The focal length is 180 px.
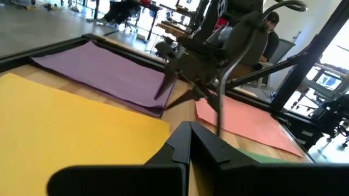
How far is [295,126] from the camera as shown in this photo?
696 millimetres

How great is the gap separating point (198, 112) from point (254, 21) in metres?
0.266

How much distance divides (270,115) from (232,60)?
1.560 ft

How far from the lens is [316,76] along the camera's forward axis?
10.498 ft

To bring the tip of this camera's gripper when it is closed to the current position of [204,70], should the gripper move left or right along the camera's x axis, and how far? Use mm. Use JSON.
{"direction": "right", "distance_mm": 40}

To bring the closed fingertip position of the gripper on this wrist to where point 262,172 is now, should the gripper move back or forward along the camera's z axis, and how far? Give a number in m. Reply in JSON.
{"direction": "back", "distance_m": 0.074}

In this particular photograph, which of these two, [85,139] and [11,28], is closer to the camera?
[85,139]

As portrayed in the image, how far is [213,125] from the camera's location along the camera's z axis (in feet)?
1.477

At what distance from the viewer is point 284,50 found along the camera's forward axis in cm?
223.9

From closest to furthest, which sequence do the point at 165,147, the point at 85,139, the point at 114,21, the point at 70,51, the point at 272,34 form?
the point at 165,147 → the point at 85,139 → the point at 70,51 → the point at 272,34 → the point at 114,21

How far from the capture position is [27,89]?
31.6 centimetres

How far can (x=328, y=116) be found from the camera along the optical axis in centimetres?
70.0

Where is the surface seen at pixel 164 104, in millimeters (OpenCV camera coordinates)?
(-29, 12, 445)

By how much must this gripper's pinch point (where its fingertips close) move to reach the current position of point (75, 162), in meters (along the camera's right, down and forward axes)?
(-0.143, 0.064, 0.122)

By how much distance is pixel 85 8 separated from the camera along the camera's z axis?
4667mm

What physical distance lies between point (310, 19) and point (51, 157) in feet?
16.599

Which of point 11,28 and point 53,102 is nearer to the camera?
point 53,102

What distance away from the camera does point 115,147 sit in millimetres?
278

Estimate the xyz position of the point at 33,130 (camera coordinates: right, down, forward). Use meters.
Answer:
(-0.202, 0.044, 0.249)

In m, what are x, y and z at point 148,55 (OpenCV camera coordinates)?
(-0.111, -0.181, 0.717)

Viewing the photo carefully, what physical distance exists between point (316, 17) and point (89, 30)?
16.093 feet

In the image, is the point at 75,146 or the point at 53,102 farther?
the point at 53,102

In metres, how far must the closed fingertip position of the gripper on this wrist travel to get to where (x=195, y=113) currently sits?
0.361

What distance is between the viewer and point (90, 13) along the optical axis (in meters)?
4.671

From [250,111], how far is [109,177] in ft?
2.093

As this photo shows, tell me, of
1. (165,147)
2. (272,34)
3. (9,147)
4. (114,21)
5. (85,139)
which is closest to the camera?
(165,147)

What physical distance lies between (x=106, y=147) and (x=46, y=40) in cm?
315.8
